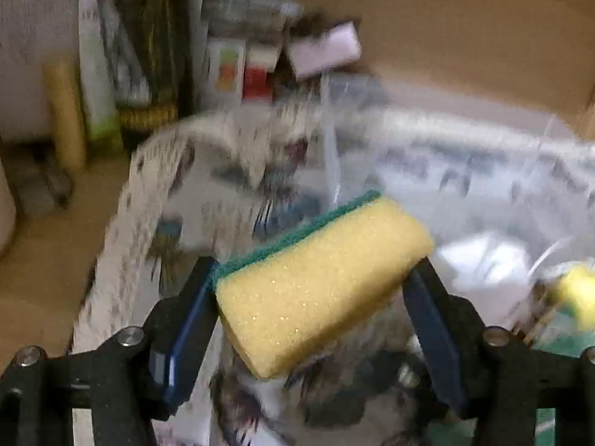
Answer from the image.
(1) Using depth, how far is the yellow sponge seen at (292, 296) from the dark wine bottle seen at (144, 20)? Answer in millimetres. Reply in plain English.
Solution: The yellow sponge seen at (292, 296) and the dark wine bottle seen at (144, 20) sit about 216 mm from each other.
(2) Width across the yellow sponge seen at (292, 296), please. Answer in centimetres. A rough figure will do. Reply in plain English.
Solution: For the yellow sponge seen at (292, 296), the width is 3 cm.
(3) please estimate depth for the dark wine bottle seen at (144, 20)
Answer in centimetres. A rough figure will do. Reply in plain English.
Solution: From where the picture was taken, the dark wine bottle seen at (144, 20) is about 22 cm away.
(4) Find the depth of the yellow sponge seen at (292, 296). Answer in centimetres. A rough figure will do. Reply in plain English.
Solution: The yellow sponge seen at (292, 296) has a depth from the camera of 9 cm.
